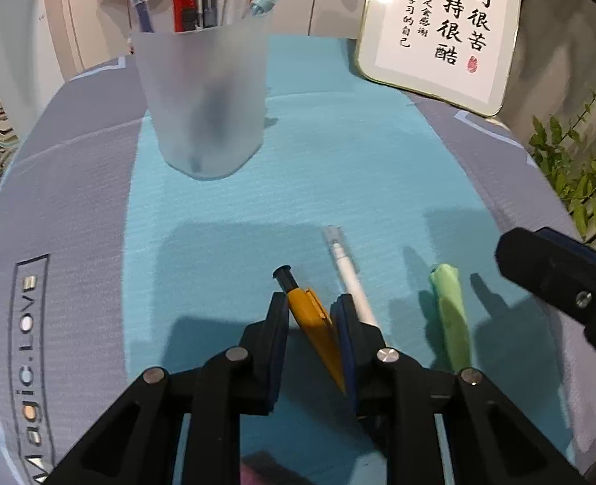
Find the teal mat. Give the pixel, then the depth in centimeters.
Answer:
[315, 163], 17.9 centimeters

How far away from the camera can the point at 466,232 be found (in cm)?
16.4

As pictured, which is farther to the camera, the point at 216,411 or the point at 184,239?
the point at 184,239

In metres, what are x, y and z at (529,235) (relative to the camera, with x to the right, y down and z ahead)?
(0.077, -0.001, 0.069)

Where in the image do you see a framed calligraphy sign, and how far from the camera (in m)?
[441, 23], 0.198 m

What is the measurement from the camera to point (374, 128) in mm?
207

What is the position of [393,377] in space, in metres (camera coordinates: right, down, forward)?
(0.026, 0.038, 0.068)

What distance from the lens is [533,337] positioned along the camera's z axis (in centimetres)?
12.6

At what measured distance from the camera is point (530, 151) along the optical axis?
408mm

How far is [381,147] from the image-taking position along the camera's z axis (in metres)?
0.20

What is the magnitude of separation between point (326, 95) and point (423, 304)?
7.65 inches

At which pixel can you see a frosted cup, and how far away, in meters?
(207, 100), 0.119 meters

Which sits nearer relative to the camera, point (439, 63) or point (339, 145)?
point (339, 145)

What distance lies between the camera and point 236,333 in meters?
0.12

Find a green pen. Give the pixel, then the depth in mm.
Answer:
(450, 312), 125 mm

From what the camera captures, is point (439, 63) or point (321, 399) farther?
point (439, 63)

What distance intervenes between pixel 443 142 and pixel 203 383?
0.25m

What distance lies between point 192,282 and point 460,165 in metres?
0.22

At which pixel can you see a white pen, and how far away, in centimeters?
(353, 285), 13.4 centimeters

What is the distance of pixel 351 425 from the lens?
0.10 meters

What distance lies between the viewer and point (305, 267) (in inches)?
5.56

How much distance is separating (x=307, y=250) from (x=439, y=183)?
0.12 metres
